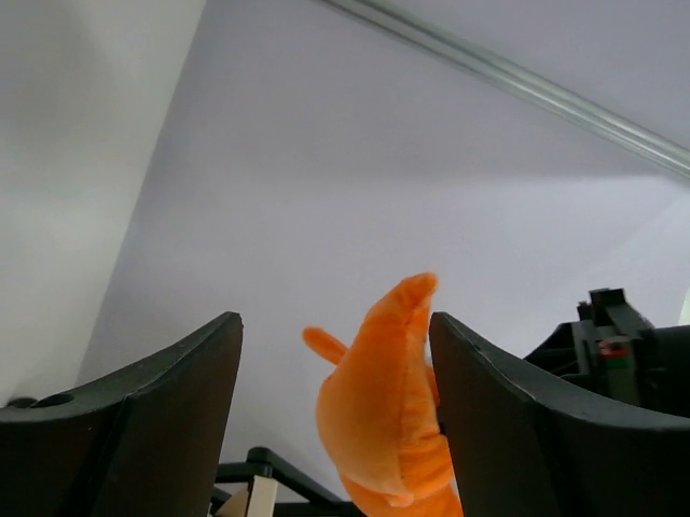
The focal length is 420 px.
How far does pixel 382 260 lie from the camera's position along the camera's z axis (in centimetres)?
64.5

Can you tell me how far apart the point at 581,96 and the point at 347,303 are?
0.504 m

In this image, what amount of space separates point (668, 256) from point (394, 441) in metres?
0.852

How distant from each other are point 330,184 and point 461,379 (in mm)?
535

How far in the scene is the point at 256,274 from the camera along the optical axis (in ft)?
1.970

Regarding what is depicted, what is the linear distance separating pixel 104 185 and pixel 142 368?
0.363 m

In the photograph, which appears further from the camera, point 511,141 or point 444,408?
point 511,141

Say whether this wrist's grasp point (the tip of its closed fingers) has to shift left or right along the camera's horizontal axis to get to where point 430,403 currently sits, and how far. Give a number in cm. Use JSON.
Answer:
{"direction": "right", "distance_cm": 3.7}

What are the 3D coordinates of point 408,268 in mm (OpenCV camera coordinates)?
(98, 10, 655)

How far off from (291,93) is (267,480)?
495mm

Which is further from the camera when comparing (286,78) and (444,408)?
(286,78)

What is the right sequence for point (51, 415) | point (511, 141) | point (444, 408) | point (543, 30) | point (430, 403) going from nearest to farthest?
point (51, 415), point (444, 408), point (430, 403), point (543, 30), point (511, 141)

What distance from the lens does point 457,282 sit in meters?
0.675

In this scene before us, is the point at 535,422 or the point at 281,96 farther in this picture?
the point at 281,96

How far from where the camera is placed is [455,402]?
115mm

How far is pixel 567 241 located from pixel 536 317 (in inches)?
5.56

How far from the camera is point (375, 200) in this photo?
0.639 m

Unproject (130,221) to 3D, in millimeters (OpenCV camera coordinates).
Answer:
(-271, -52, 532)

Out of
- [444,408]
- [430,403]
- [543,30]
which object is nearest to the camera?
[444,408]

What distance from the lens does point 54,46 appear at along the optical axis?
9.61 inches

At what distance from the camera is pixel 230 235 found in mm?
589

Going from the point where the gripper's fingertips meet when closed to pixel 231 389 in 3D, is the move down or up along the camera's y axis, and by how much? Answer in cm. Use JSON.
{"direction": "down", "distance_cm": 2.0}

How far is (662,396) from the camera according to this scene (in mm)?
149

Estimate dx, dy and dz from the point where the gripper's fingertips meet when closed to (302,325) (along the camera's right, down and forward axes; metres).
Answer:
(-0.058, 0.073, 0.471)

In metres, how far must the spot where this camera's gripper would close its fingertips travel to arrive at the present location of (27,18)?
0.224

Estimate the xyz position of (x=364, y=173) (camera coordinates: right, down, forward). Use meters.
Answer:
(0.030, -0.132, 0.634)

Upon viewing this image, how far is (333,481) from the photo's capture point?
2.096ft
